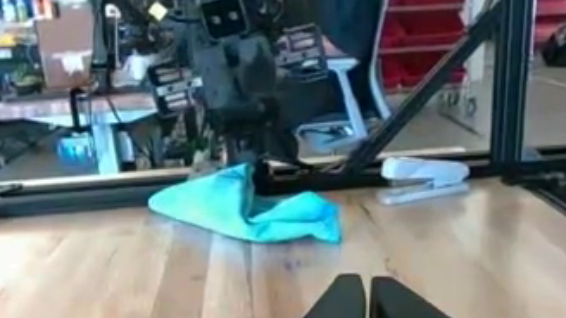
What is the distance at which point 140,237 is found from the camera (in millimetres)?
644

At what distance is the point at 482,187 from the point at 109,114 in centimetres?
168.3

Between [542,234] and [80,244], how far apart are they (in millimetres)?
511

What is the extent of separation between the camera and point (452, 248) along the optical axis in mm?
562

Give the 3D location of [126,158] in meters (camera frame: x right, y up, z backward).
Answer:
(-0.629, 0.000, -2.314)

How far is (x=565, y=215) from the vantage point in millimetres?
623

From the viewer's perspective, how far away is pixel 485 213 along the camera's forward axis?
64.5 cm

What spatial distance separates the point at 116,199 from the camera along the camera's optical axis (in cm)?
74.8

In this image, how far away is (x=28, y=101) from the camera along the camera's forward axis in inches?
84.34

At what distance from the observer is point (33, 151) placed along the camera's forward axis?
3904mm

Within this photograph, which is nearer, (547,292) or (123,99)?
(547,292)

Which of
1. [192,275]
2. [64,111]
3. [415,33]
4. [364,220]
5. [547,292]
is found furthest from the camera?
[415,33]

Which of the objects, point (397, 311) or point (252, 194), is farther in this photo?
point (252, 194)

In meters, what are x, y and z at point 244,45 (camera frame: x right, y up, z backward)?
(-0.038, 0.114, -0.582)

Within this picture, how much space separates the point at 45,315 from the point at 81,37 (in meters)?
1.987

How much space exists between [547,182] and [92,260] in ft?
1.984

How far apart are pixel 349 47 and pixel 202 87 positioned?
199.7 cm

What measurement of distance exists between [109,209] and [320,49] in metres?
0.351

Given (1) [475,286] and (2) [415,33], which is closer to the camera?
(1) [475,286]

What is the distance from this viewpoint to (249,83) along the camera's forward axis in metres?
0.556

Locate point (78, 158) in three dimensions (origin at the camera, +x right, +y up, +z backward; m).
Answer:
(-0.892, -0.001, -2.512)

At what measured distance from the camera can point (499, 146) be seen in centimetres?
76.3

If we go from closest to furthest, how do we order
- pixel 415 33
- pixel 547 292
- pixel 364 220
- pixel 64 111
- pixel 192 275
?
pixel 547 292 < pixel 192 275 < pixel 364 220 < pixel 64 111 < pixel 415 33
